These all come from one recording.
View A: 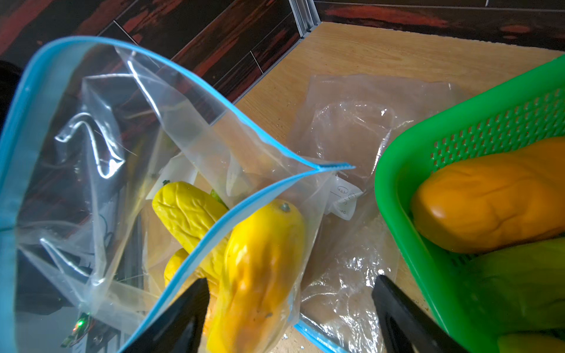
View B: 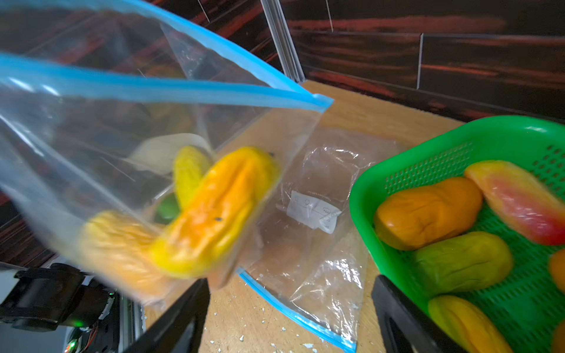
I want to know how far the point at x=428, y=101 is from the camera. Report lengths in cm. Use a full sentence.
The point at x=428, y=101 lies at roughly 43.6 centimeters from the camera.

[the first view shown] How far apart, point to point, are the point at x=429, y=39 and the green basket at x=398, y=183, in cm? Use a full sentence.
The point at x=429, y=39 and the green basket at x=398, y=183 are 34.2 centimeters apart.

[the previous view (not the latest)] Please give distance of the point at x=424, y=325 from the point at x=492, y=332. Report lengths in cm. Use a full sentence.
The actual distance between the point at x=424, y=325 and the point at x=492, y=332 is close to 15.4 centimeters.

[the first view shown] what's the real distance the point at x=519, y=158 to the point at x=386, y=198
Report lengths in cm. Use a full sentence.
The estimated distance from the point at x=386, y=198 to the point at x=519, y=158 is 11.5 centimeters.

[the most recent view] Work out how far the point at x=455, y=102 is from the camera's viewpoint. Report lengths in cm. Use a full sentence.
From the look of it, the point at x=455, y=102 is 39.4 centimeters from the camera.

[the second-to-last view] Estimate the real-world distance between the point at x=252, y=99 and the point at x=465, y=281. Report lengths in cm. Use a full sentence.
The distance from the point at x=252, y=99 to the point at x=465, y=281 is 52.3 centimeters.

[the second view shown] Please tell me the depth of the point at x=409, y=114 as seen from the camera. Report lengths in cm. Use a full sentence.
The camera's distance to the point at x=409, y=114 comes out to 45.6 centimeters.

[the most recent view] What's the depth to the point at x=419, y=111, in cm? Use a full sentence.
Measured from the camera, the point at x=419, y=111 is 45.1 centimeters away.

